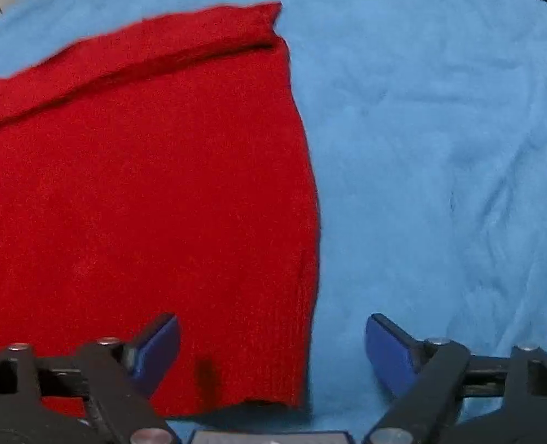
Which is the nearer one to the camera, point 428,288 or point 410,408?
point 410,408

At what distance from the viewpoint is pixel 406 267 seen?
0.192 metres

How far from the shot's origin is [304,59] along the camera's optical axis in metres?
0.387

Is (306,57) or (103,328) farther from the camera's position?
(306,57)

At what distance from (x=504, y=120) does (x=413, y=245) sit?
15.1cm

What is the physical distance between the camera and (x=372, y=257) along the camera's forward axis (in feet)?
0.654

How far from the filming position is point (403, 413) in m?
0.067

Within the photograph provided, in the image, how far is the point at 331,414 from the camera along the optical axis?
150mm

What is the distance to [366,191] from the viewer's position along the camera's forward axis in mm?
235

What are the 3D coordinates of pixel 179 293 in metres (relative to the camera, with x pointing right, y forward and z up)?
(-0.048, 0.204, -0.036)

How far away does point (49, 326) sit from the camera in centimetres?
19.9

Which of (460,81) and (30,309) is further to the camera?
(460,81)

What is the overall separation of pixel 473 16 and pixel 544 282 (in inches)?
15.12

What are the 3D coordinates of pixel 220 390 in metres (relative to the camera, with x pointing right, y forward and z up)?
(-0.023, 0.163, -0.072)

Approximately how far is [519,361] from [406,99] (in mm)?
265

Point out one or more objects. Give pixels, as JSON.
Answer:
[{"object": "garment", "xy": [111, 205]}]

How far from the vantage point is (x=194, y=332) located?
0.612ft
